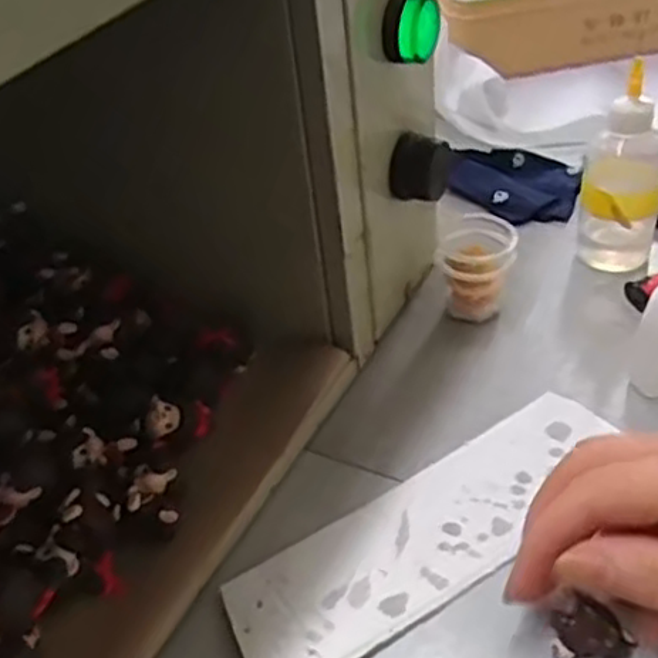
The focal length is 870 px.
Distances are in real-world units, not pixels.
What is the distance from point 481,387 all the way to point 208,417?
0.129 m

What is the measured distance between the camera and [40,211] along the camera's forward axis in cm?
45.1

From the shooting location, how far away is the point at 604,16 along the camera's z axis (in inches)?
24.98

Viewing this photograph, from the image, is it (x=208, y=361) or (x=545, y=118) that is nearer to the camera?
(x=208, y=361)

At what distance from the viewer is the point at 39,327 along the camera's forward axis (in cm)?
39.5

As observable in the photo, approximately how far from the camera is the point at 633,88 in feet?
1.397

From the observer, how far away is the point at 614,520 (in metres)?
0.283

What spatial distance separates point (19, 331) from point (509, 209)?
285mm

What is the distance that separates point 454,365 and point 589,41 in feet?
1.117

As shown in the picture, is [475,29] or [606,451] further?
[475,29]

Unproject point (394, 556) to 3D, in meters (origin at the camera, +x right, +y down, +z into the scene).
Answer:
(0.025, 0.088, 0.336)

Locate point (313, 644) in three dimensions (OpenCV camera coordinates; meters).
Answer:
(-0.006, 0.112, 0.308)

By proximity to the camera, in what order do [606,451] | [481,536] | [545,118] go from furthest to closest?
[545,118] → [481,536] → [606,451]

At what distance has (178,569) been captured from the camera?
331 mm

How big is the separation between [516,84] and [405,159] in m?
0.260

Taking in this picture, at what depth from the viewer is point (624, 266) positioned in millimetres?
478

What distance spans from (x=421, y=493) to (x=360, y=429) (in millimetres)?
51

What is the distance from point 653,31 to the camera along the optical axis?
0.663 metres

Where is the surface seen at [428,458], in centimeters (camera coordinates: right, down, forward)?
(4.3, 5.6, 37.9)

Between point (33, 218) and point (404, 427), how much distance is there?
0.221 meters

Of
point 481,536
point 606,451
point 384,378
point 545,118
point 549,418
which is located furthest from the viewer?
point 545,118

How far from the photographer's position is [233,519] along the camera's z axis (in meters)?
0.351

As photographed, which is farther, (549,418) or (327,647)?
(549,418)
